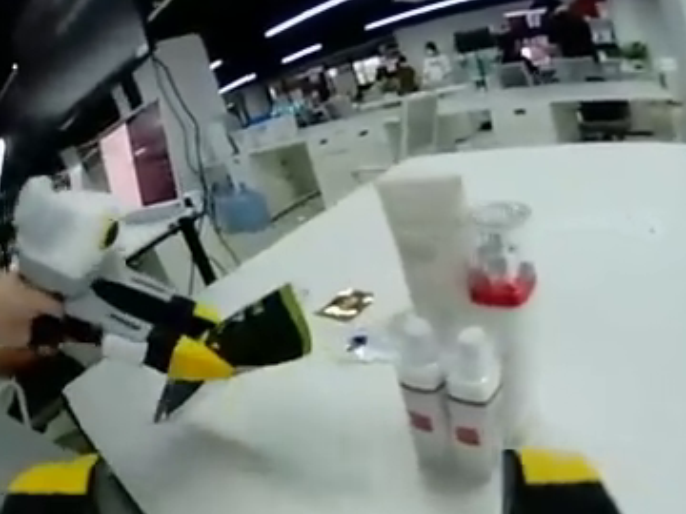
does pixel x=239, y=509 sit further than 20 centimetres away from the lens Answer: Yes.
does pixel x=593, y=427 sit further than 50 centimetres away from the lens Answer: No.
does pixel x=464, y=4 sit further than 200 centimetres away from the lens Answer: Yes.
